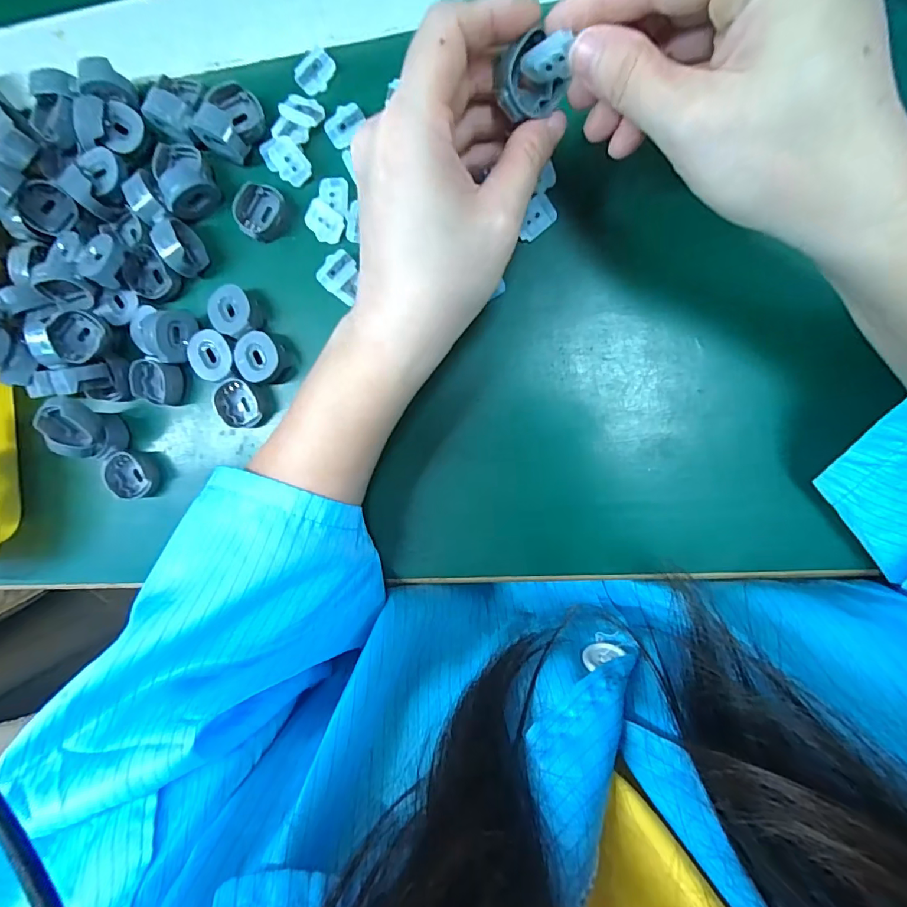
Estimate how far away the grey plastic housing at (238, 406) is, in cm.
27.4
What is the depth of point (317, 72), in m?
0.256
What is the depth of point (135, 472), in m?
0.278
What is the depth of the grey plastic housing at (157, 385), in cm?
27.8
